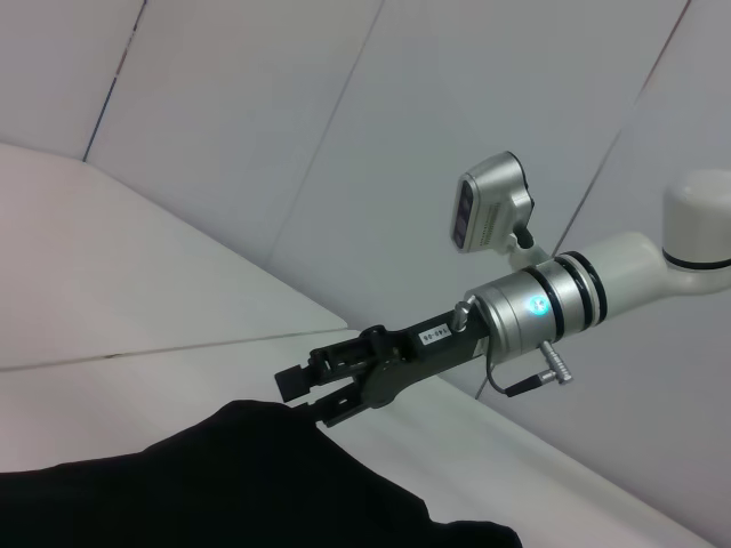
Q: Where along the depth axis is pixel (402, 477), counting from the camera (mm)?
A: about 586 mm
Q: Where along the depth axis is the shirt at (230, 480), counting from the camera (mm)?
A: about 452 mm
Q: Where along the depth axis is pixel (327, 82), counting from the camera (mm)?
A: about 952 mm
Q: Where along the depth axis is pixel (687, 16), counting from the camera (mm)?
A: about 777 mm
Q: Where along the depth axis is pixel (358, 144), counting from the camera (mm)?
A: about 940 mm
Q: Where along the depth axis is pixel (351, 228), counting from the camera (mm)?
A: about 950 mm
